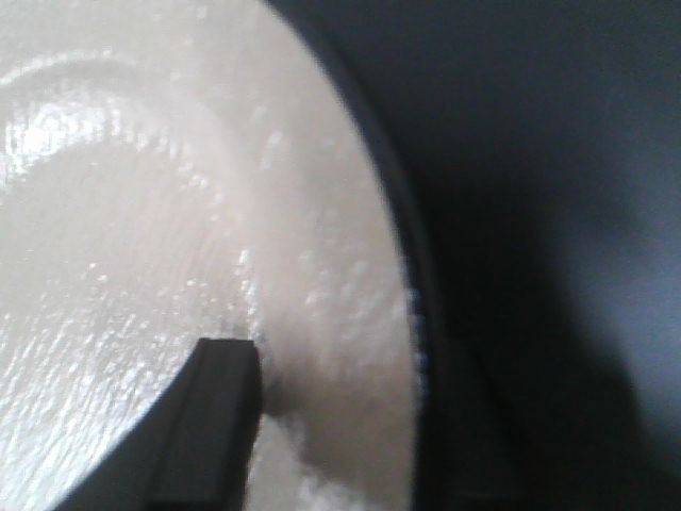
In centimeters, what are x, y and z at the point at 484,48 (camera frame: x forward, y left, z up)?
(10.5, -2.8, 3.8)

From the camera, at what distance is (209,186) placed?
0.121 m

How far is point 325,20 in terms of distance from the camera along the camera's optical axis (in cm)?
11.7

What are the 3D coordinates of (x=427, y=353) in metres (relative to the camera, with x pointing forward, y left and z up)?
(0.093, -0.015, -0.020)

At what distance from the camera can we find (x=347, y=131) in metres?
0.100

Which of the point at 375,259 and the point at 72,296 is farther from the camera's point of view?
the point at 72,296

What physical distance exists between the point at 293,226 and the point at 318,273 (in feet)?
0.037

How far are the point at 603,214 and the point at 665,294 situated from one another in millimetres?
16

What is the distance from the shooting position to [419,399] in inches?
3.56

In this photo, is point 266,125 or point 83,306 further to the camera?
point 83,306

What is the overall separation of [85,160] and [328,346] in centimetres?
8.3

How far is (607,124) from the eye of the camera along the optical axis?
0.307 feet

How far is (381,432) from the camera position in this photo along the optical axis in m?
0.094

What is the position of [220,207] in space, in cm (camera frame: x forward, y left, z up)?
(12.0, 2.7, 0.7)

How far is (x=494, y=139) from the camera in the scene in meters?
0.103

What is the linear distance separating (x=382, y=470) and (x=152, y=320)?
6.7 cm

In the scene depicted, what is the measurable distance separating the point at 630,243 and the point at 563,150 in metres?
0.020

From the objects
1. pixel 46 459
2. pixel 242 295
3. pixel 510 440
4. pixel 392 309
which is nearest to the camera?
pixel 510 440

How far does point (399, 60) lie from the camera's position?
0.112 metres

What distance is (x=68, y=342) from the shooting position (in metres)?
0.139

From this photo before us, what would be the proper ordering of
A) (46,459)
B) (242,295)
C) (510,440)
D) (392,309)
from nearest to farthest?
(510,440) < (392,309) < (242,295) < (46,459)

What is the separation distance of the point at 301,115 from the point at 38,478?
0.383 ft
